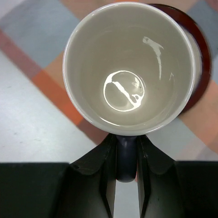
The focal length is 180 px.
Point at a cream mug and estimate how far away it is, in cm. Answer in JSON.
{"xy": [128, 67], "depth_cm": 14.6}
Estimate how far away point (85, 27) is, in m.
0.106
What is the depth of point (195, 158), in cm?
33.6
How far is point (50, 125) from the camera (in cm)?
29.6
